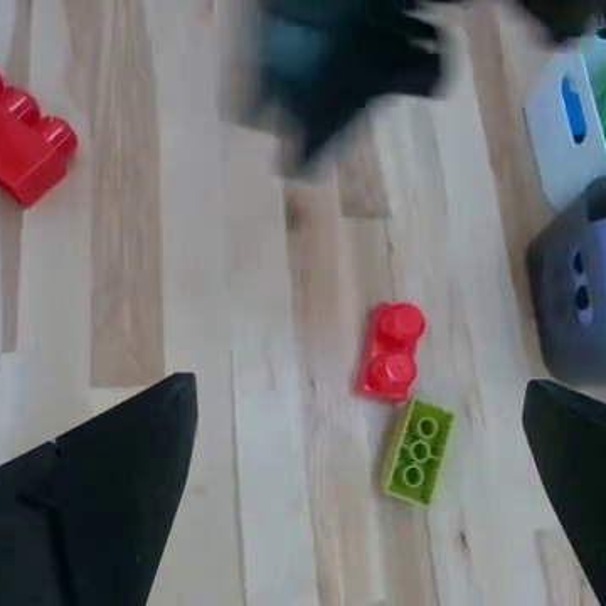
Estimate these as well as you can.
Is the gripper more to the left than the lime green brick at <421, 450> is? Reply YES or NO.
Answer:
YES.
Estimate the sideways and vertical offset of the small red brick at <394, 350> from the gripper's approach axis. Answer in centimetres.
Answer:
4.2 centimetres to the right and 9.7 centimetres down.
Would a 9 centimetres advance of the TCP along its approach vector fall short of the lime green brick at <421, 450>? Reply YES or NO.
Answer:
YES.
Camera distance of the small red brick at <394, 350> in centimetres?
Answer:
35.7 centimetres.
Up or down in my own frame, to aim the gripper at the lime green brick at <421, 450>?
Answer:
Down.
